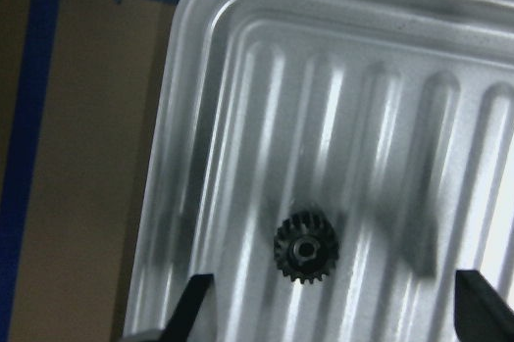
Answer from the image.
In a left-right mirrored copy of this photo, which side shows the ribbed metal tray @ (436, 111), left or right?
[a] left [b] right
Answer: a
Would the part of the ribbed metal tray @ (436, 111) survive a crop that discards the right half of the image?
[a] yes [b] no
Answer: b
